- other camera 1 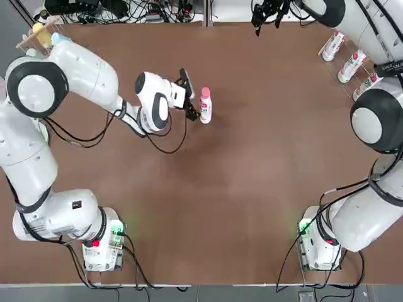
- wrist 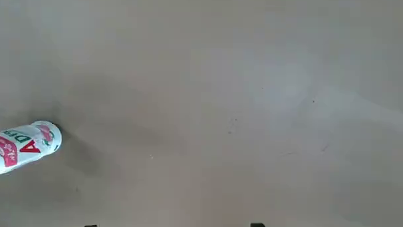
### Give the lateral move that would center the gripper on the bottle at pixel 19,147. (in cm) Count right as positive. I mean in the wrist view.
-25.1

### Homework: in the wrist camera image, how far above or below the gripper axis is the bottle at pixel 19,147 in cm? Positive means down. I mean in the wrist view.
-0.9

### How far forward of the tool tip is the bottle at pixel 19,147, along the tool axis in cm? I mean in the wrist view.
23.2

